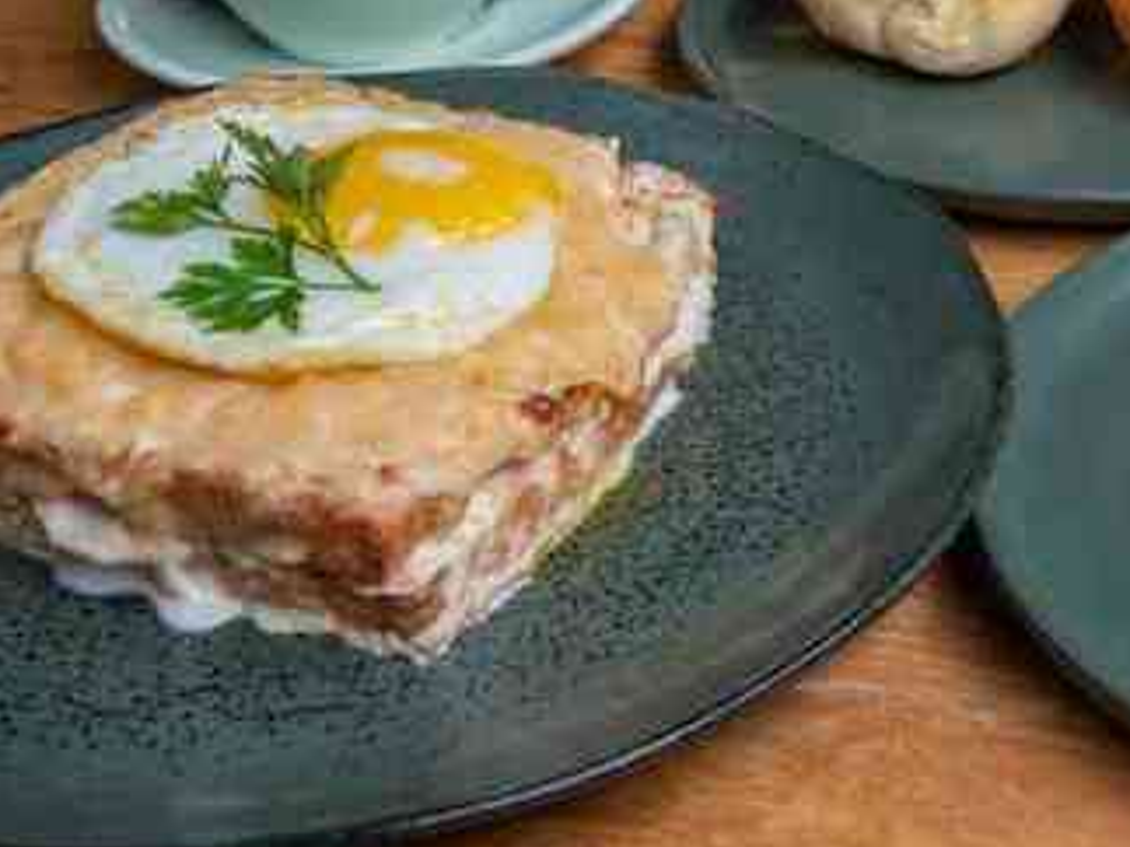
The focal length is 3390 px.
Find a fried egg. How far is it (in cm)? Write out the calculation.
Pixel: (306, 302)
Opposite edges: (33, 253), (551, 232)
Apparent size = sqrt((551 - 33)^2 + (253 - 232)^2) = 518 px
Real size ≈ 10.2 cm
Depth = focal length * real size / apparent size = 3390 * 10.2 / 518 = 66.8 cm
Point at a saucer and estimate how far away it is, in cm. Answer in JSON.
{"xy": [495, 40], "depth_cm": 88.0}
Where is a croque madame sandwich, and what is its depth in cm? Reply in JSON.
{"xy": [288, 362], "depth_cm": 63.6}
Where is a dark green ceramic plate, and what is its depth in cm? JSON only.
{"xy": [1079, 99], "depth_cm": 83.6}
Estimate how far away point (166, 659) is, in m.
0.626
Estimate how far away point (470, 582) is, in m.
0.631
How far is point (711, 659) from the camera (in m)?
0.615
